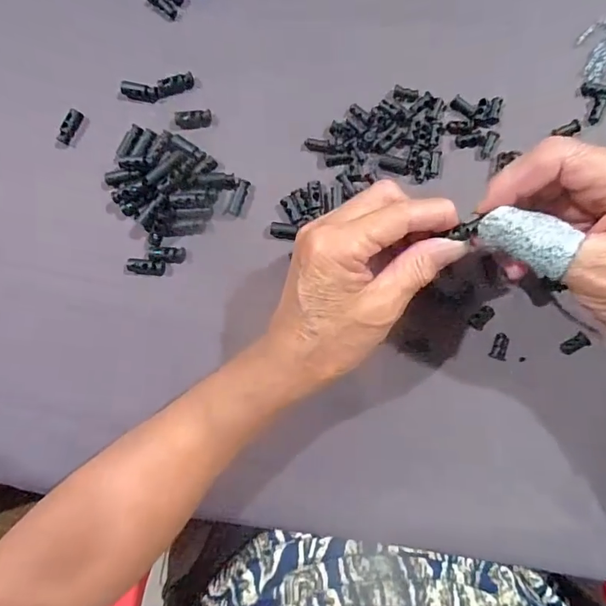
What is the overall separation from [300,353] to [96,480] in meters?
0.14

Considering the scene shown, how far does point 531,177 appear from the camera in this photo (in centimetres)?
20.3

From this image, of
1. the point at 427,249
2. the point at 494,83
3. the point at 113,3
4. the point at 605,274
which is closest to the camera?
the point at 605,274

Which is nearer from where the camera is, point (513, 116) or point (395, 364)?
point (395, 364)

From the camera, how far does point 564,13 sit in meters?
0.56

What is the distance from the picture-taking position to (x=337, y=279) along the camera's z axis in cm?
21.4

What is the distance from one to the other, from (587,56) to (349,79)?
45.5 cm

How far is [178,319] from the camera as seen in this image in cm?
57.5

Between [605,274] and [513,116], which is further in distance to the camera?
[513,116]

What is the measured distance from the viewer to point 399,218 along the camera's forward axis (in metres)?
0.22

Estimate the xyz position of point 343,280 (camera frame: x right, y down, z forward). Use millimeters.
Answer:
(20, -11, 214)

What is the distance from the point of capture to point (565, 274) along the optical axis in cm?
19.8

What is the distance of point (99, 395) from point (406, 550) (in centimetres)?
37.7

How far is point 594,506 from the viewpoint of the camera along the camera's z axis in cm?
27.5

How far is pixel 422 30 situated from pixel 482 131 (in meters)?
0.46

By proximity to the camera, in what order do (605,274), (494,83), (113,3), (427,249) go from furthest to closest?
(494,83), (113,3), (427,249), (605,274)

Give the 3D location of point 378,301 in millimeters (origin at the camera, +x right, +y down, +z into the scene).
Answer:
(38, -1, 220)

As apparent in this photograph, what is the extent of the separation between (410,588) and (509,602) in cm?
6.6

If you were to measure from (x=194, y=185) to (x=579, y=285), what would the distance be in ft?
0.77

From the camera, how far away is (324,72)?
2.241 feet

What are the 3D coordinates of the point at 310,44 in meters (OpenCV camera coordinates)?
(0.012, -0.392, 0.663)

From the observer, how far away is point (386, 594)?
0.827ft

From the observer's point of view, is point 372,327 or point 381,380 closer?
point 372,327
